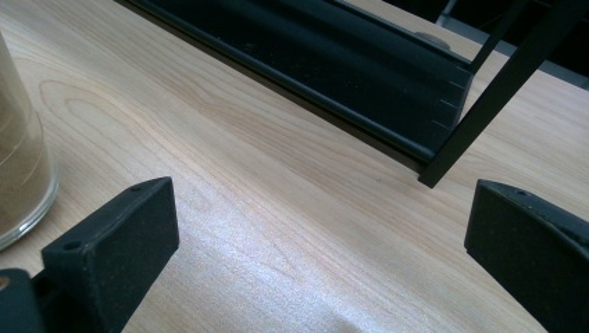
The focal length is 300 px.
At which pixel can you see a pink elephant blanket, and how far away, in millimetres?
pink elephant blanket not found
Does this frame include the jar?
yes
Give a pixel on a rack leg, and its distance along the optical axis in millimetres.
column 479, row 111, 193 mm
